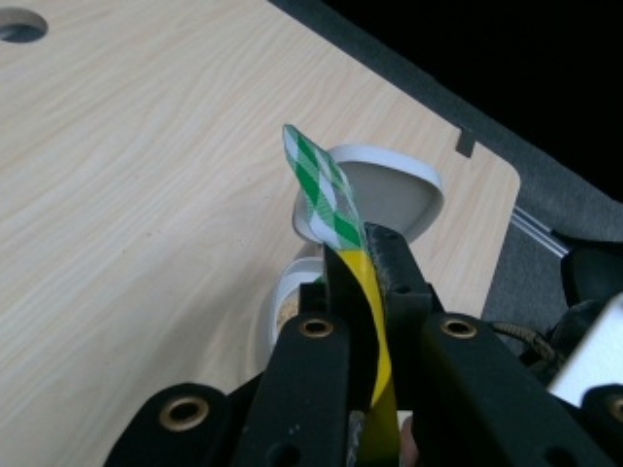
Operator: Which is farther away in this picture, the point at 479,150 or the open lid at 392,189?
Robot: the point at 479,150
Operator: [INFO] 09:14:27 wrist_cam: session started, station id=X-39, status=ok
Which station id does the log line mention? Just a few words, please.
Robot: X-39
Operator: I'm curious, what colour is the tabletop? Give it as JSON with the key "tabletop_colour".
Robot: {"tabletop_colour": "light beige"}
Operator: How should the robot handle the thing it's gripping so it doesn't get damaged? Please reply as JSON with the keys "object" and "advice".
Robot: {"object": "packet", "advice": "Grip it gently and avoid squeezing or tearing the thin wrapping"}
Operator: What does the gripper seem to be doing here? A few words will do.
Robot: Holding a packet above a container
